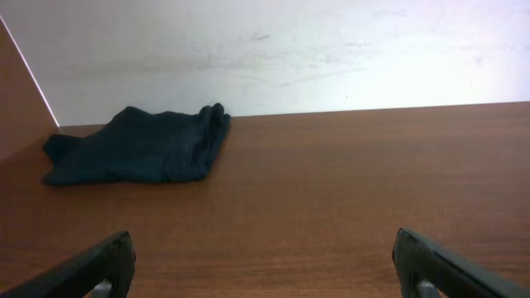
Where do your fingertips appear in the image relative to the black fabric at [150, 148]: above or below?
The fingertips appear below the black fabric at [150, 148] in the image.
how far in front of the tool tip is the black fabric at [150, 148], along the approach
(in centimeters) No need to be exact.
Depth-wise, along the approach, the black fabric at [150, 148] lies in front of the fingers by 36 centimeters.
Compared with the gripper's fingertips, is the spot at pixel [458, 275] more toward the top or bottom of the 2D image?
The spot at pixel [458, 275] is nearer the bottom of the 2D image than the gripper's fingertips.
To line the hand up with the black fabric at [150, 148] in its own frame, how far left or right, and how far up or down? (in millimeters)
In the end effector's frame, pointing the fingers straight at the black fabric at [150, 148] calls for a shift of 208 millimeters to the left and 138 millimeters down.
